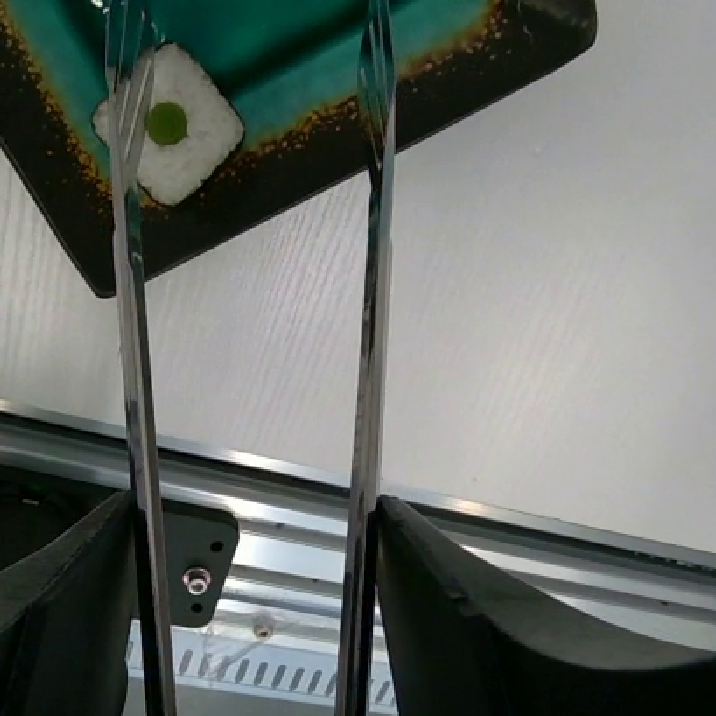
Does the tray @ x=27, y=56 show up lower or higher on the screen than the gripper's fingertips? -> higher
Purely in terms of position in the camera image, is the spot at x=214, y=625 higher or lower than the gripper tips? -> lower
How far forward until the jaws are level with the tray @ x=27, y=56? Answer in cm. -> 16.2 cm
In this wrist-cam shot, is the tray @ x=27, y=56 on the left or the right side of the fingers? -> left
